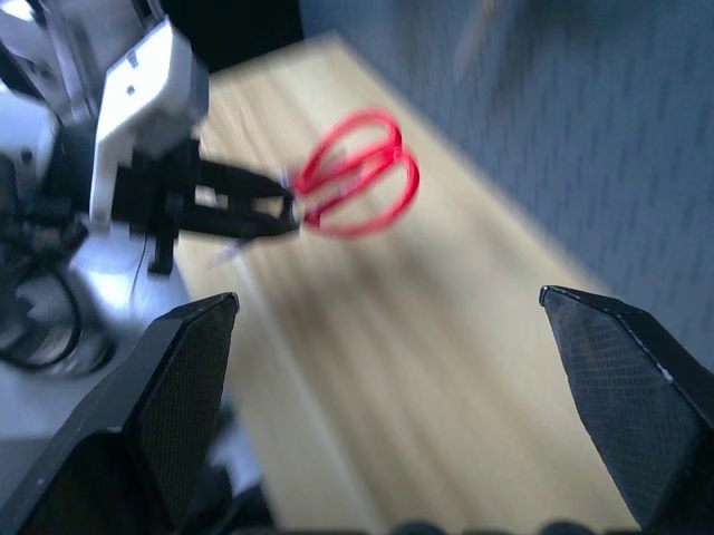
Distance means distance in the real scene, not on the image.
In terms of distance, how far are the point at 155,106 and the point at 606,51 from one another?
25.0cm

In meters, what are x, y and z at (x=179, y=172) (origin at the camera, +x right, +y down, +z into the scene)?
(-0.089, -0.050, 0.225)

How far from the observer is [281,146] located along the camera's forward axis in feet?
1.497

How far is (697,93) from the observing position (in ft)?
0.735

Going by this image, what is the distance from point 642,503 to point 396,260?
11.93 inches

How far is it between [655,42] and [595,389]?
0.234 meters

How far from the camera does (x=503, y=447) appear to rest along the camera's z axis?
29.1 cm

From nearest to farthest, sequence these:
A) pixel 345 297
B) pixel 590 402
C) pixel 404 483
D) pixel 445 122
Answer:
pixel 590 402
pixel 404 483
pixel 345 297
pixel 445 122

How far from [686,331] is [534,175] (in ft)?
0.518

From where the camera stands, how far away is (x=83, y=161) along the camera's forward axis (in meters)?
0.207

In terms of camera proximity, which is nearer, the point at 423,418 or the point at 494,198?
the point at 423,418

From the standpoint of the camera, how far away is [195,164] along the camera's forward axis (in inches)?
9.13

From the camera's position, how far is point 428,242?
377 millimetres

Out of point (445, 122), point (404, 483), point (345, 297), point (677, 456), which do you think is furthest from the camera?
point (445, 122)

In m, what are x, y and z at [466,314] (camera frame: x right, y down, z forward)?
(0.089, 0.036, 0.340)

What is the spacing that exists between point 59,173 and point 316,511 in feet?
0.795

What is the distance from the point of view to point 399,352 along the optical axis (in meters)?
0.328

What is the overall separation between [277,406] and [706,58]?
12.62 inches

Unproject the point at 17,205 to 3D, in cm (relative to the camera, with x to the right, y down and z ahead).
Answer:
(-15.9, -3.0, 20.6)

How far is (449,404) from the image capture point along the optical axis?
0.306 meters

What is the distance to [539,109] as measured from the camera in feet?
1.064

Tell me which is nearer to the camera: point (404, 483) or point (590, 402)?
point (590, 402)

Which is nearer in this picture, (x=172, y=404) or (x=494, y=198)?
(x=172, y=404)
